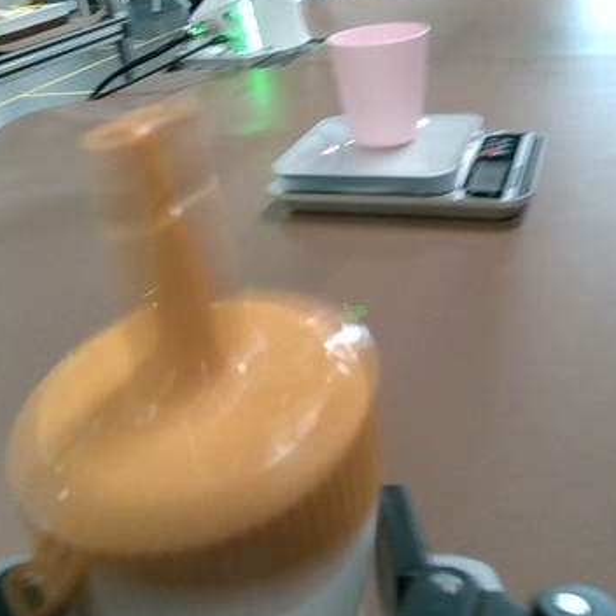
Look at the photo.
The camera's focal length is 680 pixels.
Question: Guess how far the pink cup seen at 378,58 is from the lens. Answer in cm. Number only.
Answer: 48.9

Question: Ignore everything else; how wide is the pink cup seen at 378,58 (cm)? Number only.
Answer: 6.7

